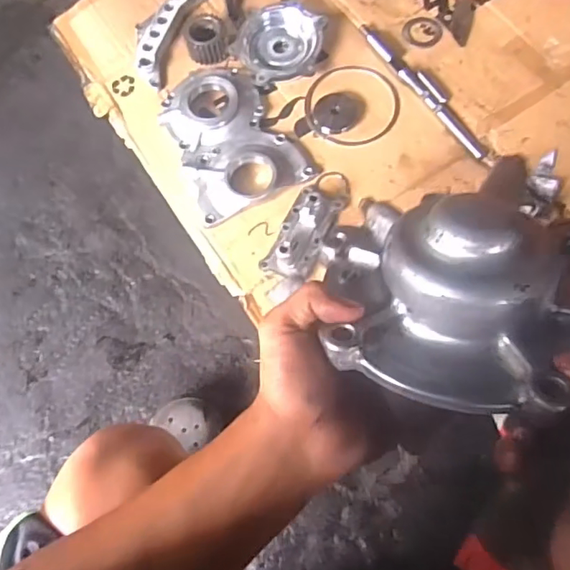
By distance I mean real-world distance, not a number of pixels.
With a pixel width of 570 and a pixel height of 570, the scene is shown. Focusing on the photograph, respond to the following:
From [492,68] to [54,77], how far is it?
2.651 feet

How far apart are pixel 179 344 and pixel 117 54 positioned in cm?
56.9

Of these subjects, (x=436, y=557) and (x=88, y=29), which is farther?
(x=88, y=29)

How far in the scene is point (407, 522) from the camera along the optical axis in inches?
29.01

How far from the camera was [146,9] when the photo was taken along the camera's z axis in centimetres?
102.0

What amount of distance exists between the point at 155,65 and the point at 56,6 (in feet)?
0.92

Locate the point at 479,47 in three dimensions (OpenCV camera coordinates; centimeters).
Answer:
(34.7, -42.3, 94.1)

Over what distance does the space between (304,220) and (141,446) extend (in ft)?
1.80

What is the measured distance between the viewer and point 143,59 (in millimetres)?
979

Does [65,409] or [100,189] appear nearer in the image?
[65,409]

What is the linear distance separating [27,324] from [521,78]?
3.072 ft

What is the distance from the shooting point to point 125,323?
0.85m

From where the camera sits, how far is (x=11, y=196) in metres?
0.94

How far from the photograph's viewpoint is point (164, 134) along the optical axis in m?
0.94

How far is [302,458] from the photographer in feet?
0.91

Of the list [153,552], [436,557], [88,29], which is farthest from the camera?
[88,29]

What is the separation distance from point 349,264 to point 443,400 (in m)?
0.11

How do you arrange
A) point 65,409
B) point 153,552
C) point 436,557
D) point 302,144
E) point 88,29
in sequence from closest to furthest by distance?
point 153,552, point 436,557, point 65,409, point 302,144, point 88,29

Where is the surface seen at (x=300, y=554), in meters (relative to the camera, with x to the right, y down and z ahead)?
(0.021, 0.375, 0.736)

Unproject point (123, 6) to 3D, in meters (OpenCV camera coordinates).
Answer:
(-0.314, -0.542, 1.027)

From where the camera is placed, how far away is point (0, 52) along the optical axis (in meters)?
1.04

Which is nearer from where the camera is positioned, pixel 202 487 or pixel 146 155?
pixel 202 487

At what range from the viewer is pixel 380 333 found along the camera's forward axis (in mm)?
288
